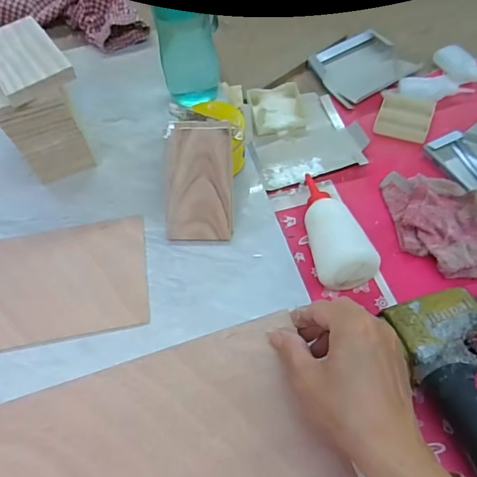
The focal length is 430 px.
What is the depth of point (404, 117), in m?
0.605
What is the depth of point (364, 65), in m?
0.663
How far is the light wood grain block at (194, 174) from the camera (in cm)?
49.0
